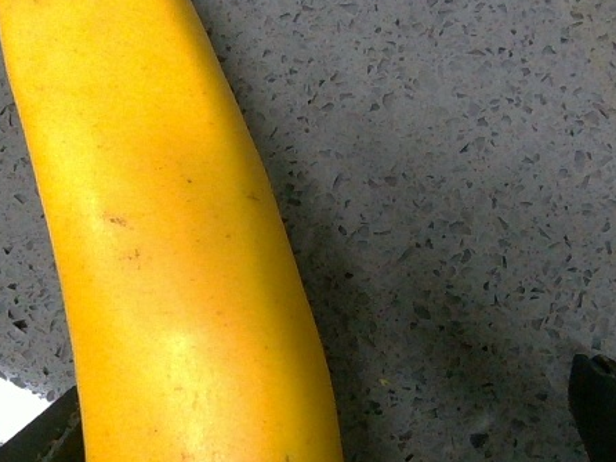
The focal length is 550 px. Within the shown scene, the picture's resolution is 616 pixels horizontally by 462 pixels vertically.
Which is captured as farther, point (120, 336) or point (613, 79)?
point (613, 79)

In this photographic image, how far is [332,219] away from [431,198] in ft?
0.07

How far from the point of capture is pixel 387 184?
0.386 feet

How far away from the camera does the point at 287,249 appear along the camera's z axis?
8.4 cm

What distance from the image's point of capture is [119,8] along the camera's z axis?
83mm

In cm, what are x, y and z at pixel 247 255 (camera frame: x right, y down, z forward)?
(-0.8, 0.3, 7.5)

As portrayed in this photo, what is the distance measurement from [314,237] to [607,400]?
0.196 ft

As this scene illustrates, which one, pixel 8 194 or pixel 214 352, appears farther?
pixel 8 194

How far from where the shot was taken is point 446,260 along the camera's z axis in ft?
0.38

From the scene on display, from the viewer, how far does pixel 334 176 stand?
117 mm

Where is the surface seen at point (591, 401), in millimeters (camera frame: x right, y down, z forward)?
(50, 30, 97)

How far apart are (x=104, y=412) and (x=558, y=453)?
0.282 ft

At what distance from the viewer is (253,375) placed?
0.225 feet

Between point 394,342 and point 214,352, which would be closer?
point 214,352

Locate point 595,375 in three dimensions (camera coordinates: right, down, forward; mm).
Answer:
(50, 25, 96)

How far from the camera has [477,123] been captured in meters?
0.12

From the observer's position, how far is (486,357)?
0.361ft

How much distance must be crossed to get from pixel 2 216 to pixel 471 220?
9.8 cm

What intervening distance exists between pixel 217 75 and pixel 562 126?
0.257 feet

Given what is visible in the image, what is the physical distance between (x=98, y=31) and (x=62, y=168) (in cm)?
2.2

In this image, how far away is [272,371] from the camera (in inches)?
2.75
